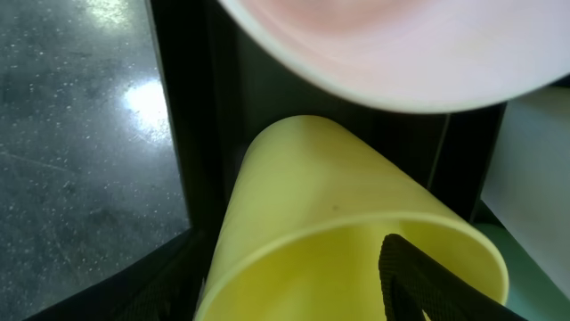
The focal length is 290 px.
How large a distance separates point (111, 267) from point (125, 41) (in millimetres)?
127

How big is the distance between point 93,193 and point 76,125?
0.036 metres

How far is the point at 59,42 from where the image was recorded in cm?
11.1

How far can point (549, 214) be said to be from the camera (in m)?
0.105

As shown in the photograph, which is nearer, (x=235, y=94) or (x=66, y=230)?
(x=235, y=94)

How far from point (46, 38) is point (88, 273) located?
0.127m

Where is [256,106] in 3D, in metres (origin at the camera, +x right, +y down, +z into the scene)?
(-0.010, -0.024, 0.127)

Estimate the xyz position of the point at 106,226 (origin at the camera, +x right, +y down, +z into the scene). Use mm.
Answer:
(-92, 35, 152)

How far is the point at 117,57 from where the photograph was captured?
0.115 metres

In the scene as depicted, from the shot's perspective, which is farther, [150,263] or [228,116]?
[228,116]

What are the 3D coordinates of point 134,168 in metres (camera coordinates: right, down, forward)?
(-0.071, 0.004, 0.139)

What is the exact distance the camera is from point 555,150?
0.107m

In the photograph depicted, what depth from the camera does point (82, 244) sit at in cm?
15.6

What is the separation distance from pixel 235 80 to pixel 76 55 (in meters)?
0.063

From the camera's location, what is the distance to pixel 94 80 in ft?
0.389

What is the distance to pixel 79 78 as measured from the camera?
11.7 centimetres

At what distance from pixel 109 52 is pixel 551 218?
0.180 metres

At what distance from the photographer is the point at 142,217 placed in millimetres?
153

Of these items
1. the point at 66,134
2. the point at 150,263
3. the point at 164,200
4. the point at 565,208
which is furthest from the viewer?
the point at 164,200

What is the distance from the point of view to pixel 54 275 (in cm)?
16.4

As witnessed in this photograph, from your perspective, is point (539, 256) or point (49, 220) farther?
point (49, 220)

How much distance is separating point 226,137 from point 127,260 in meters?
0.099

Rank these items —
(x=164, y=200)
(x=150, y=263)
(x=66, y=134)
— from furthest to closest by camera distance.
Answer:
(x=164, y=200) → (x=66, y=134) → (x=150, y=263)
